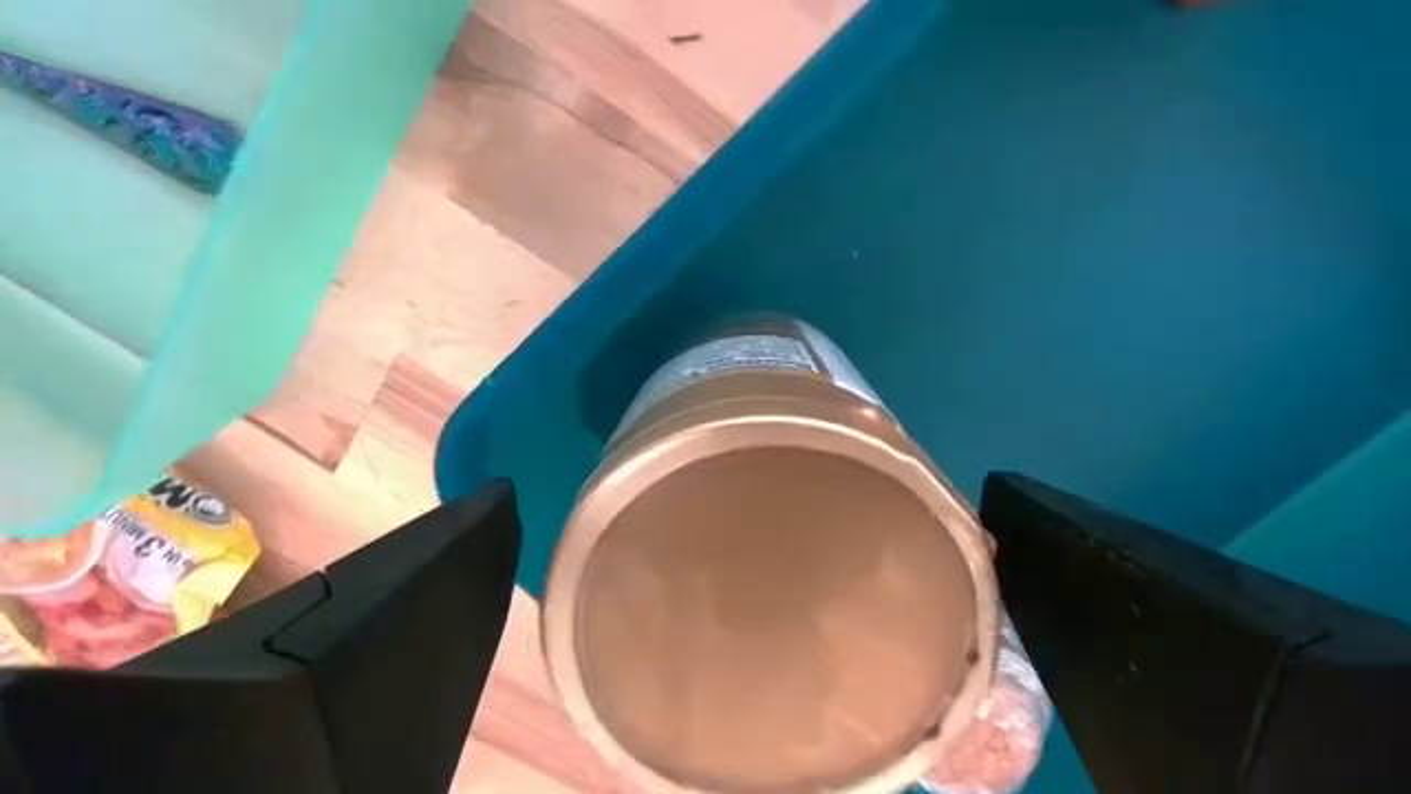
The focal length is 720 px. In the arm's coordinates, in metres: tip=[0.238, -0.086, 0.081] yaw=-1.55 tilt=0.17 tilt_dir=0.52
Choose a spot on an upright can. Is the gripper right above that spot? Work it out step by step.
Upright can: at (759, 596)
Spot straight below the gripper: (770, 513)
Gap right in the image ~ -0.001 m
Gap up in the image ~ -0.003 m
Image right, in the arm's axes = (cos(yaw), sin(yaw)) = (cos(-1.55), sin(-1.55)) = (0.021, -1.000)
Image up, in the arm's axes = (-sin(yaw), cos(yaw)) = (1.000, 0.021)
Move = gap right * image right + gap up * image up = -0.001 * (0.021, -1.000) + (-0.003) * (1.000, 0.021) = (-0.003, 0.001) m
Goal = tip + move = (0.238, -0.086) + (-0.003, 0.001) = (0.235, -0.085) m
Distance to move = sqrt((-0.003)**2 + 0.001**2) = 0.003 m
Lined up (within 0.02 m)? 0.003 < 0.02, so yes
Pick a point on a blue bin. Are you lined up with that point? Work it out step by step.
Blue bin: at (1147, 243)
Spot straight below the gripper: (770, 513)
Gap right in the image ~ 0.098 m
Gap up in the image ~ 0.040 m
Image right, in the arm's axes = (cos(yaw), sin(yaw)) = (cos(-1.55), sin(-1.55)) = (0.021, -1.000)
Image up, in the arm's axes = (-sin(yaw), cos(yaw)) = (1.000, 0.021)
Move = gap right * image right + gap up * image up = 0.098 * (0.021, -1.000) + 0.040 * (1.000, 0.021) = (0.042, -0.097) m
Goal = tip + move = (0.238, -0.086) + (0.042, -0.097) = (0.280, -0.183) m
Distance to move = sqrt(0.042**2 + (-0.097)**2) = 0.106 m
Lined up (within 0.02 m)? 0.106 >= 0.02, so no
